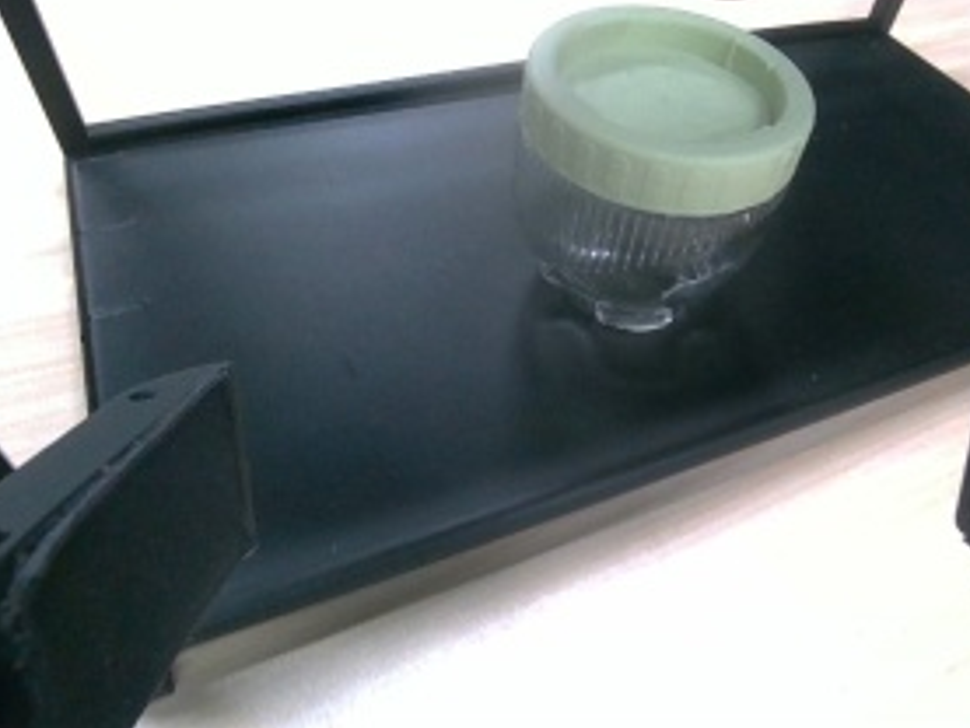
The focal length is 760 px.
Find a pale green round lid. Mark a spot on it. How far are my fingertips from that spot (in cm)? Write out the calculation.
Where the fingertips would meet: pixel (593, 390), depth ≈ 11.4 cm
Pale green round lid: pixel (667, 113), depth ≈ 20.9 cm
Forward = object depth - fingertip depth = 20.9 - 11.4 = 9.5 cm
Right of the fingertips ≈ 2.8 cm
Down from the fingertips ≈ -7.0 cm
Total distance = √(forward² + right² + down²) = √(9.5² + 2.8² + (-7.0)²) = 12.1 cm
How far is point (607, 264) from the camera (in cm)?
21.2
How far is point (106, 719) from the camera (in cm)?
6.5
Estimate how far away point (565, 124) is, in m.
0.189
